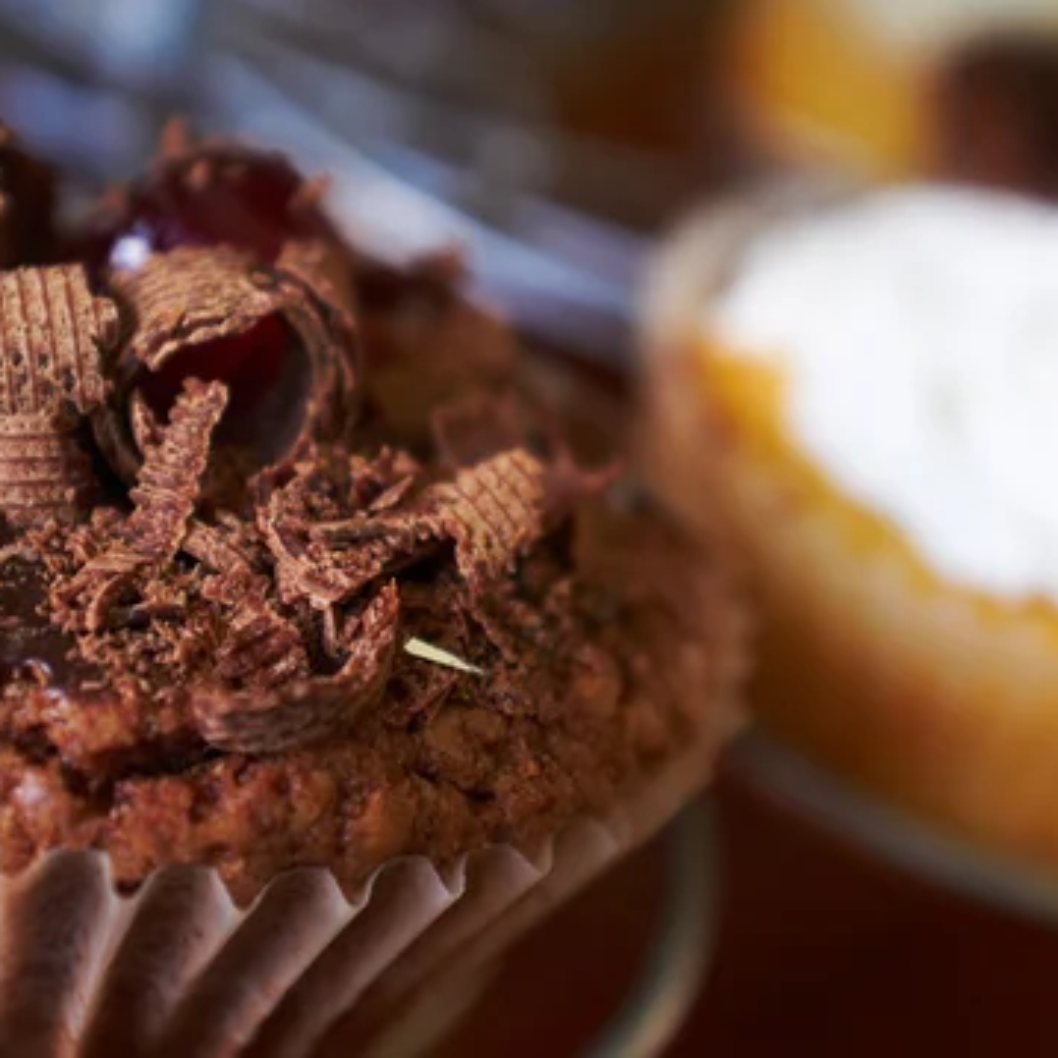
**Question:** Checking: how far is the red cherry @ [204, 207] from my camera right now?
Options: 0.074m | 0.152m
**Answer:** 0.152m

**Question:** Checking: how far is the surface at [402, 814] from my camera right now?
Options: 0.224m | 0.137m
**Answer:** 0.137m

**Question:** Checking: how far is the surface at [249, 643] from my camera right now?
Options: 0.135m | 0.375m | 0.225m | 0.625m
**Answer:** 0.135m

**Question:** Checking: how far is the surface at [1009, 708] from my camera right now?
Options: 0.195m | 0.425m | 0.089m
**Answer:** 0.195m

**Question:** Checking: how far is the surface at [446, 302] from my camera right now?
Options: 0.167m | 0.251m
**Answer:** 0.167m

**Question:** Please estimate how far the red cherry @ [204, 207] lies from the surface at [446, 302].
**Answer:** 0.021m.

